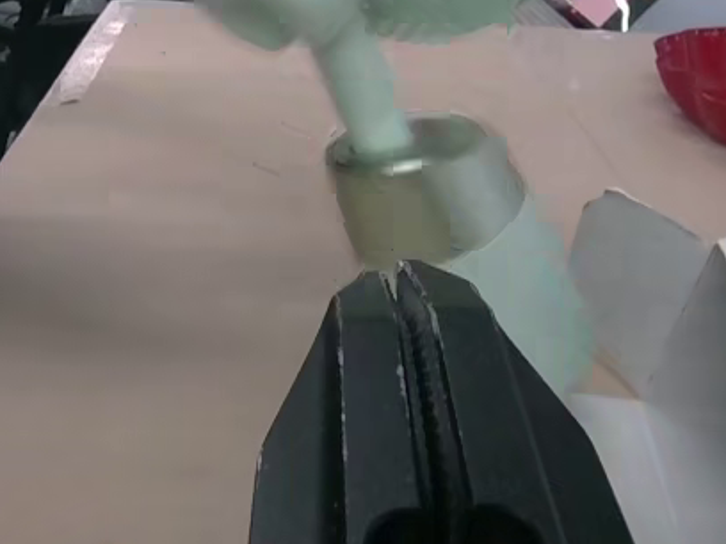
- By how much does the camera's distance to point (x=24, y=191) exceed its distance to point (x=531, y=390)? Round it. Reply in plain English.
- Roughly 31 centimeters farther from the camera.
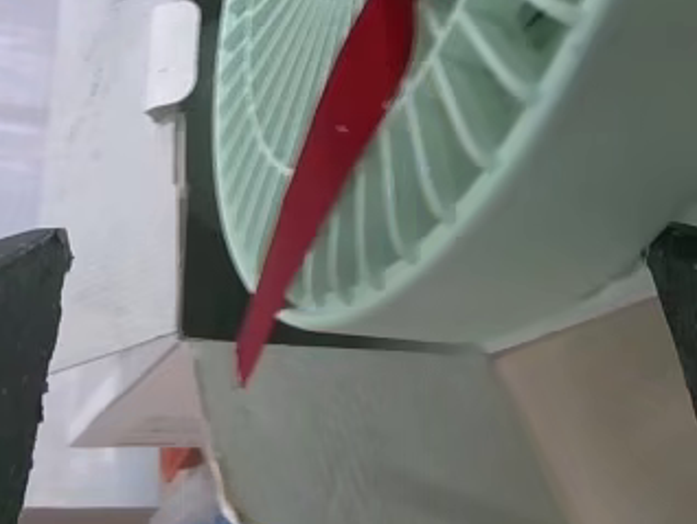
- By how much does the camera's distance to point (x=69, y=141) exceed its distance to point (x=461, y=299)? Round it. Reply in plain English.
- Roughly 18 centimeters farther from the camera.
